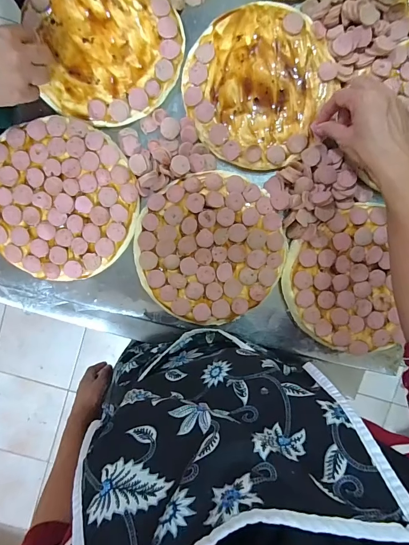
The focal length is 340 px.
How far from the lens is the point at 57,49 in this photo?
41.5cm

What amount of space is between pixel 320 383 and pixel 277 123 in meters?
0.328

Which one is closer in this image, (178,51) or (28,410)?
(178,51)

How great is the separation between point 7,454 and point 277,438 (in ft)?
5.085

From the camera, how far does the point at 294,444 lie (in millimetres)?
239

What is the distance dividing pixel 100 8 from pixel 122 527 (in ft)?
1.712

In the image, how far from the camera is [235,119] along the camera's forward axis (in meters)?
0.443

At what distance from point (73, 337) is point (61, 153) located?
1.012 metres

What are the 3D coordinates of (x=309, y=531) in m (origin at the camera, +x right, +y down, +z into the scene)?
(0.050, 0.124, 0.167)

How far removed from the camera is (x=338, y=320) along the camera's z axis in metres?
0.468

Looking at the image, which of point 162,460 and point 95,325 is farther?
point 95,325

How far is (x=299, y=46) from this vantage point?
43.3 centimetres

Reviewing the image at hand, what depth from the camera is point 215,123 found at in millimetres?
443

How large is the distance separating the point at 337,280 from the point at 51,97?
0.440 metres

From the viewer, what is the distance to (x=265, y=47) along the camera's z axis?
43.0 cm

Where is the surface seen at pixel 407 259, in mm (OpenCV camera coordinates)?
(213, -14, 365)

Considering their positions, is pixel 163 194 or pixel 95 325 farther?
pixel 95 325

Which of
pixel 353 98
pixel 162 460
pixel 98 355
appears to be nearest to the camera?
pixel 162 460

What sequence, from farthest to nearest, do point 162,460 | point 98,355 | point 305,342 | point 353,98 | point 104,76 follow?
point 98,355 → point 305,342 → point 104,76 → point 353,98 → point 162,460

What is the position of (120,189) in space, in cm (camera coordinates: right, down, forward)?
(-10.9, -10.7, 43.6)

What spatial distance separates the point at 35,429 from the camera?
4.463 feet

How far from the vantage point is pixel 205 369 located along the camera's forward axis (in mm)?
325

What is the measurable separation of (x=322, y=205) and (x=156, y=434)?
13.39 inches
